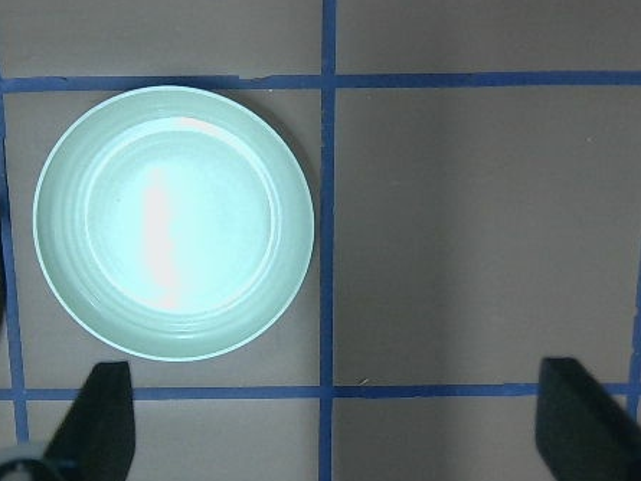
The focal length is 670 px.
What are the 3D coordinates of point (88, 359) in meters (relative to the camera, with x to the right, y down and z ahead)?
(-0.179, 0.092, 0.516)

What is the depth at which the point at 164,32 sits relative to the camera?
464 mm

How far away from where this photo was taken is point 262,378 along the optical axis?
0.527 m

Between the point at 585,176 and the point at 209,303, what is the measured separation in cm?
29.3

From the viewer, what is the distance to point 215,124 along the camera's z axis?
1.542 feet

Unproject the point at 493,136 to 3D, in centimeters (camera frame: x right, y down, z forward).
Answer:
(12.5, -7.6, 49.3)

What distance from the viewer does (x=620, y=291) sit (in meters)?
0.525

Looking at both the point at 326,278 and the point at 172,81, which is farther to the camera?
the point at 326,278

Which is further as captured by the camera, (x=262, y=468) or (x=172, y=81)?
(x=262, y=468)

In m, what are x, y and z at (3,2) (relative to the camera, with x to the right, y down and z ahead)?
(-0.222, -0.167, 0.454)

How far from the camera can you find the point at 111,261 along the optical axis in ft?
1.614

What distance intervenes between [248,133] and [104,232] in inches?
5.10

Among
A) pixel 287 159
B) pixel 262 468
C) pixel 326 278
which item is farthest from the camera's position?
pixel 262 468

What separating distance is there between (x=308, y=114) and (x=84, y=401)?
1.249 ft

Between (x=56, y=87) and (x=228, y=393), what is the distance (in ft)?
0.866

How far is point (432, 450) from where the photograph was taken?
0.548 meters

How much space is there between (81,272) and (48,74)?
0.145 m

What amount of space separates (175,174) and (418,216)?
0.595ft

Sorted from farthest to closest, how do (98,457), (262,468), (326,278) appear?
(262,468), (326,278), (98,457)

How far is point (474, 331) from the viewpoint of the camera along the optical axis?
1.729ft

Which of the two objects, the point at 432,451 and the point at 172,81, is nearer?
the point at 172,81

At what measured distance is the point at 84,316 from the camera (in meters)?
0.486

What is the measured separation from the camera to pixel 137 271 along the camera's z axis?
1.624ft
